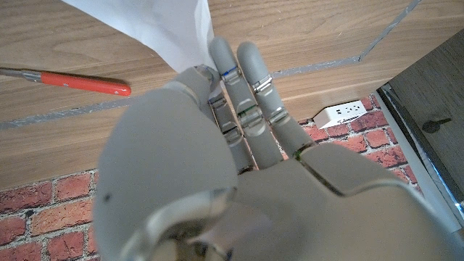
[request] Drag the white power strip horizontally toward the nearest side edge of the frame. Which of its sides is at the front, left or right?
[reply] right
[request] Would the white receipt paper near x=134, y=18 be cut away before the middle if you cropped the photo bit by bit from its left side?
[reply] yes
